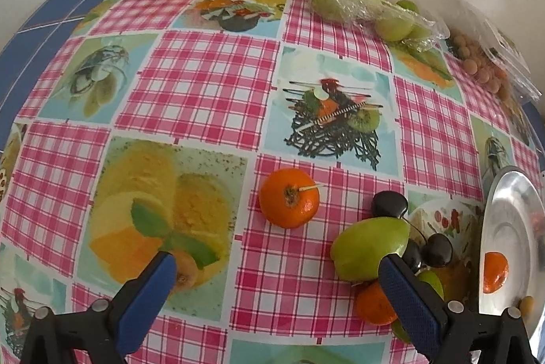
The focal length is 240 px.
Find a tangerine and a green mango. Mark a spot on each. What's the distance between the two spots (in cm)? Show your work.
Tangerine: pixel (285, 206), depth ≈ 13.5 cm
Green mango: pixel (358, 250), depth ≈ 13.0 cm
Offset in the image plane ≈ 4.9 cm
Depth offset = 13.5 − 13.0 = 0.5 cm
Total distance = √(offset in the image plane² + depth offset²) = √(4.9² + 0.5²) = 4.9 cm
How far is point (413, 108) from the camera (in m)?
0.212
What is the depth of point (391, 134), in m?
0.197
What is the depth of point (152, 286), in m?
0.079
